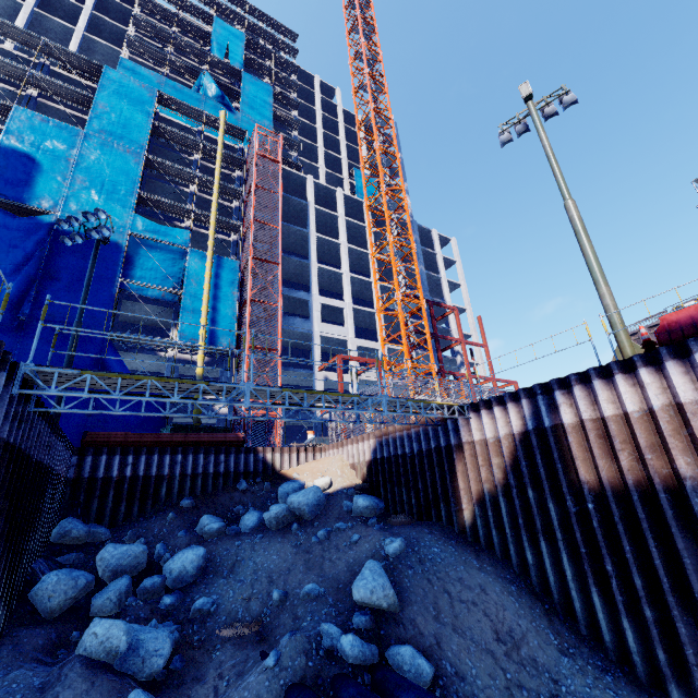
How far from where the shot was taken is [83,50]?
37844mm

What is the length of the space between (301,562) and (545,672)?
23.4 ft

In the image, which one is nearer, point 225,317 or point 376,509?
point 376,509

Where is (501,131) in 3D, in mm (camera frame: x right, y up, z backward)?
(6164, 8816, -14141)

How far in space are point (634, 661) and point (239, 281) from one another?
28906 mm

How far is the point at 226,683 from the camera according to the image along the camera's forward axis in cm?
777

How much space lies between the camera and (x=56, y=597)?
9250mm

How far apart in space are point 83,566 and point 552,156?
21493mm

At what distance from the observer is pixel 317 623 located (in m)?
8.68

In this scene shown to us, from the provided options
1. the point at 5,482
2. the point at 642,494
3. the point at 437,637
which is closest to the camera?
the point at 5,482

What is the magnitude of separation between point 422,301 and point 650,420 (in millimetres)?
18542

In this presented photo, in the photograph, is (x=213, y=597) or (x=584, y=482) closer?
(x=584, y=482)

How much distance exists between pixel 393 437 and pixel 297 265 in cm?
2562

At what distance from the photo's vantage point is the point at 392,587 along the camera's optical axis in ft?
29.1

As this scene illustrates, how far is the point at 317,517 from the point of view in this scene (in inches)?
553

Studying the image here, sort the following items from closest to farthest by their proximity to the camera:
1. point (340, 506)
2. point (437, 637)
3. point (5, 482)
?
point (5, 482), point (437, 637), point (340, 506)

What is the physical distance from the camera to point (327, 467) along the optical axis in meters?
18.6

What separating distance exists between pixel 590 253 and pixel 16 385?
14.3 m

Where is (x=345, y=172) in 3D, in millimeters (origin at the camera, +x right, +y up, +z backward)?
(-557, 25708, -50938)

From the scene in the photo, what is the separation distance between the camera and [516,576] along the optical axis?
9.74 metres

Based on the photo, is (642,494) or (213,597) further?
(213,597)

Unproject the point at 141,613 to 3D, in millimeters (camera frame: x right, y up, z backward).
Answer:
(-5818, -7406, -9773)

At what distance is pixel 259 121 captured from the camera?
4262cm
